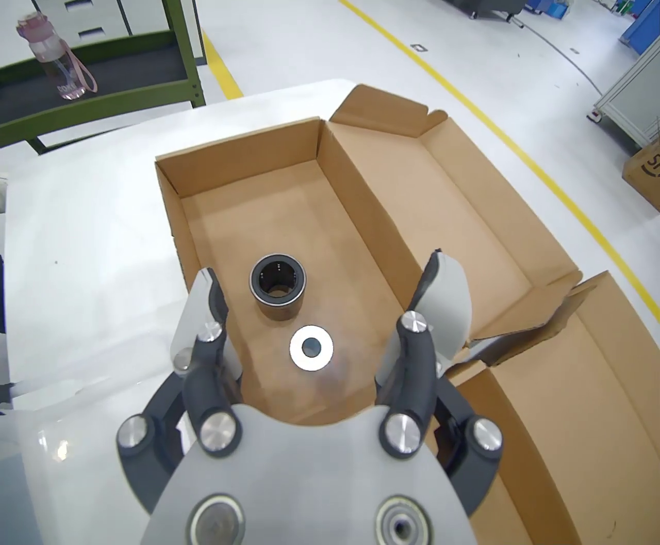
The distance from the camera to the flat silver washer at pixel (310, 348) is 10.3 inches.
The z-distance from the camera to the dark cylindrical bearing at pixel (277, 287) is 10.5 inches.
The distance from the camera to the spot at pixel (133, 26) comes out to 43.6 inches.
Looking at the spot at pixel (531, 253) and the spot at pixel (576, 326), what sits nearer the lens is the spot at pixel (576, 326).
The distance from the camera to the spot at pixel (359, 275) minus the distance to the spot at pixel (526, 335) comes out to 4.1 inches.
